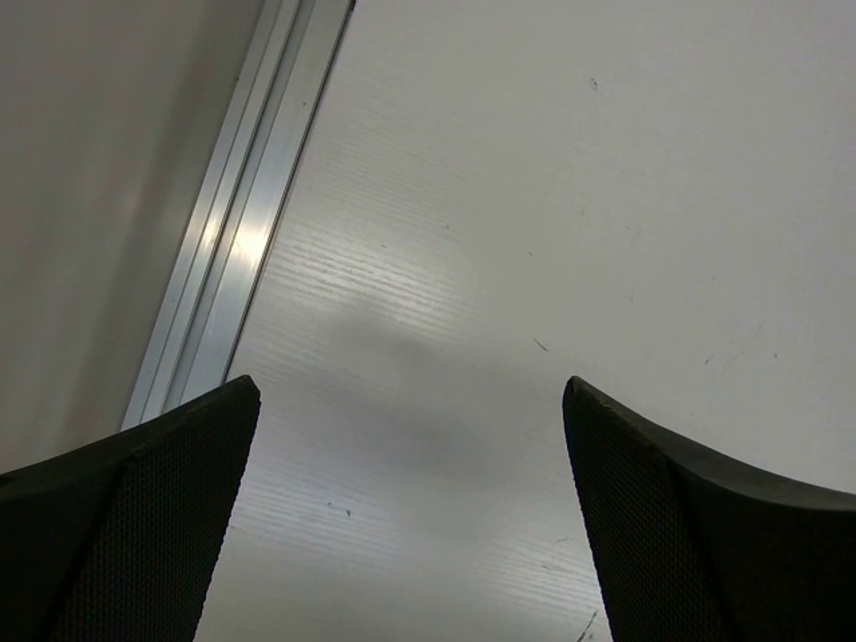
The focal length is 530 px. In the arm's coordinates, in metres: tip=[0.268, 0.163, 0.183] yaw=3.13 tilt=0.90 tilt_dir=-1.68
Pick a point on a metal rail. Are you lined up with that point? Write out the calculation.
Metal rail: pixel (242, 228)
Where the gripper would land if lowered vertically: (385, 356)
Offset right in the picture ≈ -0.084 m
Offset up in the picture ≈ 0.074 m
Picture right, in the arm's axes = (cos(yaw), sin(yaw)) = (cos(3.13), sin(3.13)) = (-1.000, 0.012)
Picture up, in the arm's axes = (-sin(yaw), cos(yaw)) = (-0.012, -1.000)
Move = offset right × picture right + offset up × picture up = -0.084 × (-1.000, 0.012) + 0.074 × (-0.012, -1.000) = (0.083, -0.075) m
New position = tip + move = (0.268, 0.163) + (0.083, -0.075) = (0.351, 0.088) m
Length of the move = √(0.083² + (-0.075)²) = 0.112 m
Lined up (within 0.02 m)? 0.112 ≥ 0.02, so no
